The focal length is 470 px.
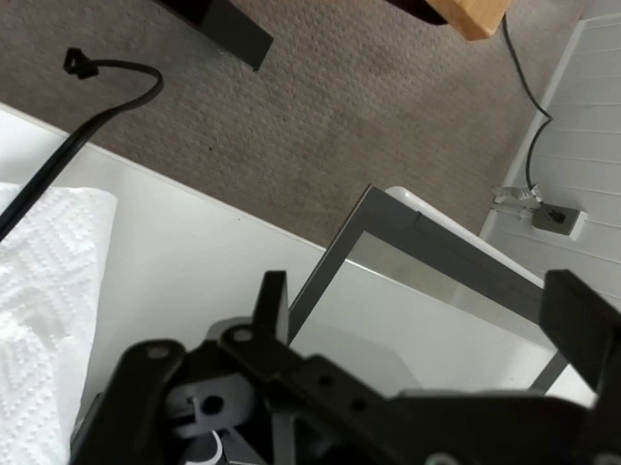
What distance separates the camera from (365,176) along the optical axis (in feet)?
3.967

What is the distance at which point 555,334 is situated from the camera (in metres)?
0.148

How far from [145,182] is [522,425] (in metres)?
0.225

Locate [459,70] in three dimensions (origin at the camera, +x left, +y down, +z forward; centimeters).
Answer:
(-39.9, -43.3, 126.0)

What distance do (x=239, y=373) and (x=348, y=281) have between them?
18.3 centimetres

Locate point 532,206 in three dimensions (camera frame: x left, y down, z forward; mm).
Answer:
(-603, -69, 1271)

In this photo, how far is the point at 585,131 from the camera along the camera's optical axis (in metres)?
1.271

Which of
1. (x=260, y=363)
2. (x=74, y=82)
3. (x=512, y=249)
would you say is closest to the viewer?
(x=260, y=363)

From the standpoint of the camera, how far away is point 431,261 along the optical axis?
0.300 metres

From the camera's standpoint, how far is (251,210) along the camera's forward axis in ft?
3.611

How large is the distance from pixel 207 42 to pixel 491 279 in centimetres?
84.3

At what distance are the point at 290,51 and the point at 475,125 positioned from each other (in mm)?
585

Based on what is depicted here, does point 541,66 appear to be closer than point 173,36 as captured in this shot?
No

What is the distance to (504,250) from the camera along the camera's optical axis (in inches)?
52.78

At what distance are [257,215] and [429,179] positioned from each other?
499mm

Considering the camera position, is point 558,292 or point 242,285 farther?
point 242,285

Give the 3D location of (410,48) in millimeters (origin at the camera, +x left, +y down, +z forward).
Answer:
(-250, -459, 1180)

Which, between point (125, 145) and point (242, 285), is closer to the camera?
point (242, 285)

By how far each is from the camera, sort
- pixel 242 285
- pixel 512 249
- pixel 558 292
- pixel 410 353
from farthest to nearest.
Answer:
pixel 512 249 > pixel 410 353 > pixel 242 285 > pixel 558 292

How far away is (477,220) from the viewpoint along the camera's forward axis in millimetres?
1403

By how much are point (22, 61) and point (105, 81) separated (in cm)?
13.3

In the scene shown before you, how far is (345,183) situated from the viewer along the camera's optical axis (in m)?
1.187

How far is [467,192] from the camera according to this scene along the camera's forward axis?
1.364 m
